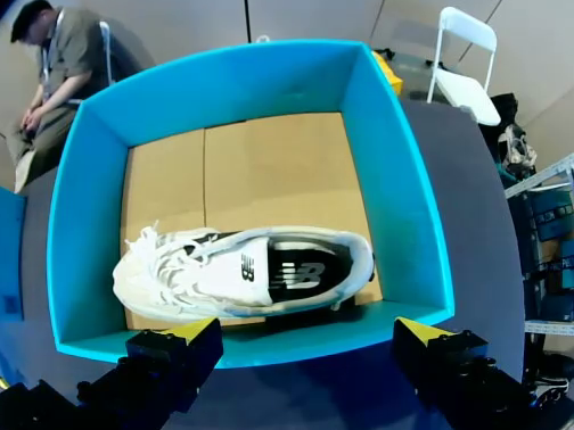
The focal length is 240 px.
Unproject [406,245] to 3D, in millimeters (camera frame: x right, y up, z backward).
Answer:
(113, -27, -207)

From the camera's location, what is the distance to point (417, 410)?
22.2 centimetres

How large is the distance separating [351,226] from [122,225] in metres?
0.329

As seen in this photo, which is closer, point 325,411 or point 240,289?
point 240,289

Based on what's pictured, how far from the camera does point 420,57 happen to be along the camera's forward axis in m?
1.410

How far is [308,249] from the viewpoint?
0.804ft

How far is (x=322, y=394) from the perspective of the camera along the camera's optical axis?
239 mm

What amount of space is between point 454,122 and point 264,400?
57.3cm

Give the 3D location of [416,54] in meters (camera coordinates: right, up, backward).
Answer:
(0.975, 1.315, -1.382)

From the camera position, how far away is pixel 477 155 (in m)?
0.344

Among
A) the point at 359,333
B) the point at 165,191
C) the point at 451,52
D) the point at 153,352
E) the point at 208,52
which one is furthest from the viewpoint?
the point at 451,52

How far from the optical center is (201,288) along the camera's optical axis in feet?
0.612

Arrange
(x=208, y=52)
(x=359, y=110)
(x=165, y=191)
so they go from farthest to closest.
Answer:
(x=165, y=191)
(x=359, y=110)
(x=208, y=52)

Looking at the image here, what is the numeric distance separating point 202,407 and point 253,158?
35.4 cm

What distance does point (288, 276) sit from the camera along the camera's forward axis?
23.8 centimetres

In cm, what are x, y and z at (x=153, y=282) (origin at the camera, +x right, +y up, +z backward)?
(-12.7, -6.0, -19.5)

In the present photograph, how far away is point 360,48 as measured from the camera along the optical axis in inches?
8.75

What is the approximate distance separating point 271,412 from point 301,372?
2.90 inches

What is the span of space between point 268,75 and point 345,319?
29.0cm

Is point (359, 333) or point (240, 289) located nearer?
point (359, 333)

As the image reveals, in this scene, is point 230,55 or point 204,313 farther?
point 230,55

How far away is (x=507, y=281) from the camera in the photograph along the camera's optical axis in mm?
274

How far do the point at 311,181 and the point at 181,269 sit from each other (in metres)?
0.196
